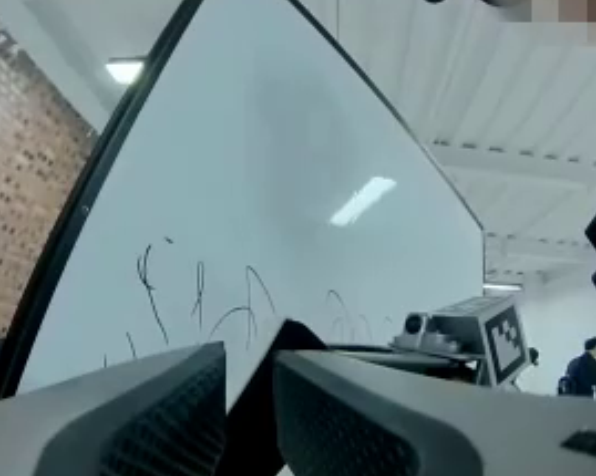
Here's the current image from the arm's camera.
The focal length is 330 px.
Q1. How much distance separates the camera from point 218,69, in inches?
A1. 13.5

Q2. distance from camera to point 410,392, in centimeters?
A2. 8.0

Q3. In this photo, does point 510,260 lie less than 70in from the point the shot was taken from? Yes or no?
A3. No.

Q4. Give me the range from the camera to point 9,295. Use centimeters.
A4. 198.8

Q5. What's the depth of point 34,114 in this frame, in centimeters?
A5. 188.4

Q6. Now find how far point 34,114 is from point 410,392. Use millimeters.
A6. 2807

